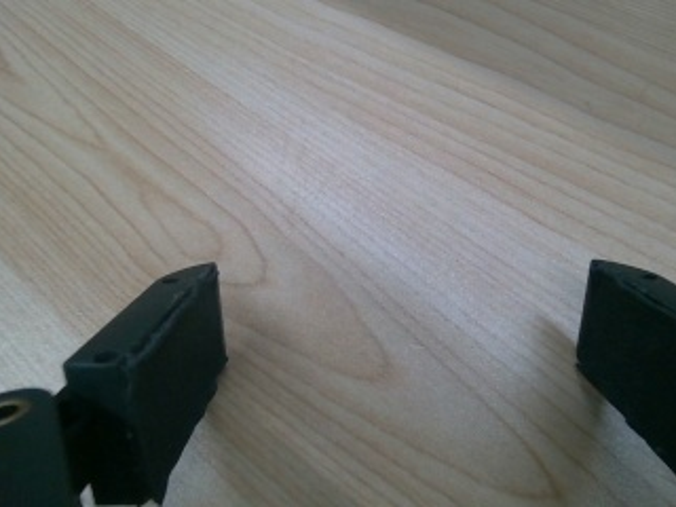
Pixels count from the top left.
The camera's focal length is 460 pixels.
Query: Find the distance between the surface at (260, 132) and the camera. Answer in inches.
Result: Approximately 5.3 inches.
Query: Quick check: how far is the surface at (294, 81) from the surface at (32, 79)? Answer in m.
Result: 0.084 meters or so.
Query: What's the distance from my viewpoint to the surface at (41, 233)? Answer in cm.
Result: Approximately 12.1 centimeters.
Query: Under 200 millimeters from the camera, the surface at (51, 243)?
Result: yep
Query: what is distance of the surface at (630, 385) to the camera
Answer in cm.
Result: Approximately 7.1 centimeters.
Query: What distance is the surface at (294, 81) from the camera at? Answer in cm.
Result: It's 14.6 centimeters away.
